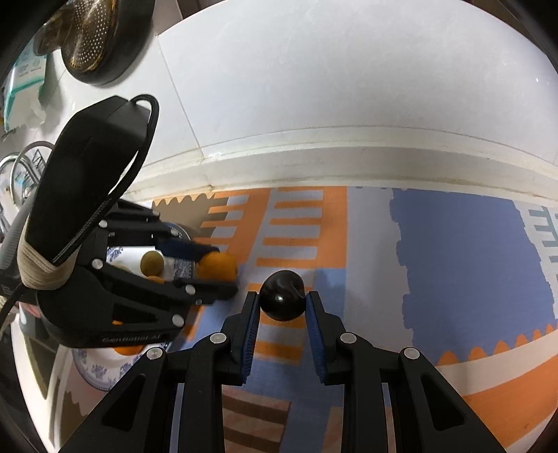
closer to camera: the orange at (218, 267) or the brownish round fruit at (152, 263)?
The orange.

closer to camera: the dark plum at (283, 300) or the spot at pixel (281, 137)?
The dark plum at (283, 300).

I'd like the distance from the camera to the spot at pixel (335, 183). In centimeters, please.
That's 23.8 centimeters.

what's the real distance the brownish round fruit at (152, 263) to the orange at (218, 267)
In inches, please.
Around 3.4 inches, point to point.

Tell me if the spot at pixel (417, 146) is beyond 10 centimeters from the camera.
Yes

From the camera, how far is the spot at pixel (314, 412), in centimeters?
About 9.8 centimeters.

